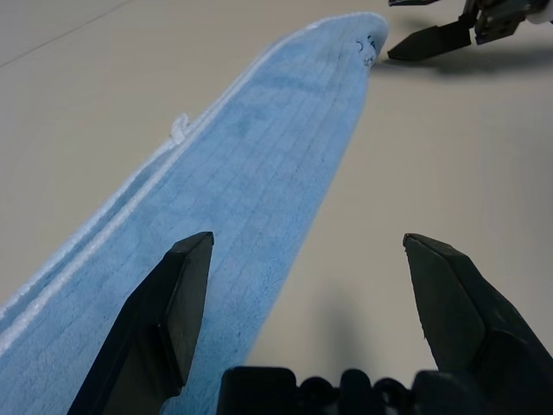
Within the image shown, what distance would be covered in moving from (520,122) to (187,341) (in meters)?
0.35

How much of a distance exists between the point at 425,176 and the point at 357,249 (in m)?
0.09

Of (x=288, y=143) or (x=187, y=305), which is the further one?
(x=288, y=143)

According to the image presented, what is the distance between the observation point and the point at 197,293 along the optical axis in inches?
4.23

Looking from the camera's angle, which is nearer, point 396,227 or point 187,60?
point 396,227

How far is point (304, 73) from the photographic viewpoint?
32.2 centimetres

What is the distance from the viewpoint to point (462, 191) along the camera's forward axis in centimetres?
25.4

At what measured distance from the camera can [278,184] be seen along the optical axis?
241 millimetres

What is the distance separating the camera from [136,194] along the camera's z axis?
0.23 meters

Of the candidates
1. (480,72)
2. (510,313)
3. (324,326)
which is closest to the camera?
(510,313)

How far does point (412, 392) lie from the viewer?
62 mm

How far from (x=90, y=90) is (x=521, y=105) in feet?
1.39

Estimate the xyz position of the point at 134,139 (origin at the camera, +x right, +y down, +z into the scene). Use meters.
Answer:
(-0.117, -0.060, 0.280)

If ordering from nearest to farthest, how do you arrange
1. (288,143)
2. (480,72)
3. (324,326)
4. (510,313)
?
(510,313) → (324,326) → (288,143) → (480,72)

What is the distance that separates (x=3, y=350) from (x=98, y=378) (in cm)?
14.6

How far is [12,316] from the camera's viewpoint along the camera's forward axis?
0.585ft

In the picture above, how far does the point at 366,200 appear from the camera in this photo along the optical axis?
24.6cm

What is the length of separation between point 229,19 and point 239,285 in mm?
377

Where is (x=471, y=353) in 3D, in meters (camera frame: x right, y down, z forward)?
(0.045, 0.032, 0.077)

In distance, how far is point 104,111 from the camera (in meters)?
0.30

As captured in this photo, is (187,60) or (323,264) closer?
(323,264)

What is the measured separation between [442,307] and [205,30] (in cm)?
42.4

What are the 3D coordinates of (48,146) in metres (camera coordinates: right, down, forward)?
(-0.185, -0.053, 0.273)
